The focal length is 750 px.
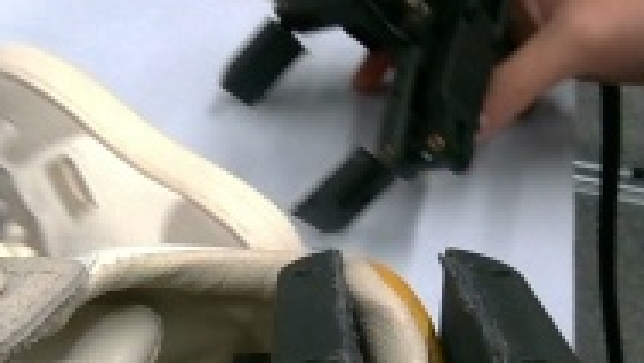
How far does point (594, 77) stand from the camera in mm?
308

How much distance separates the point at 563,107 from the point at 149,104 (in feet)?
0.690

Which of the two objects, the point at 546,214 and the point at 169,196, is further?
the point at 546,214

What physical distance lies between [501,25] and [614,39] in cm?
4.4

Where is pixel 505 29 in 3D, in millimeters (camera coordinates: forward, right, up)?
(323, 78, 64)

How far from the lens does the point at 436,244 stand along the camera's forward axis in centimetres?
31.4

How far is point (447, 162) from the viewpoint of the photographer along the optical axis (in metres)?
0.274

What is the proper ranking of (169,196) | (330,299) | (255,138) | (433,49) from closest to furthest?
(330,299), (169,196), (433,49), (255,138)

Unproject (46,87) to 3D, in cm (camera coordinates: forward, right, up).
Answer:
(25.9, -9.4, 3.2)

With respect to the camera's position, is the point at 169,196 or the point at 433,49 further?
the point at 433,49

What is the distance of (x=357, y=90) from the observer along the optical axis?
0.390 meters

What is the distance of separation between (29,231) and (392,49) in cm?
15.4

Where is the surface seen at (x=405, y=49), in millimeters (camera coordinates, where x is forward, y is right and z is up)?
(296, 33, 50)

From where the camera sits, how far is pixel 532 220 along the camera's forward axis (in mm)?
327

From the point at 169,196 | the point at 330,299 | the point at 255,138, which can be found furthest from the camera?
the point at 255,138

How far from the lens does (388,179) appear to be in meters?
0.293

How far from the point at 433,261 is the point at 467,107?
66 millimetres

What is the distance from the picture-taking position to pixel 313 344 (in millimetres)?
80

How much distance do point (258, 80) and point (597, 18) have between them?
0.512 ft

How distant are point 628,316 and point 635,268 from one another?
105mm

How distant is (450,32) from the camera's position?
0.282 meters

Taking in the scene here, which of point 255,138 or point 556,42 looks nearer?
point 556,42

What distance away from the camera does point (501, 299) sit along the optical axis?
91 millimetres
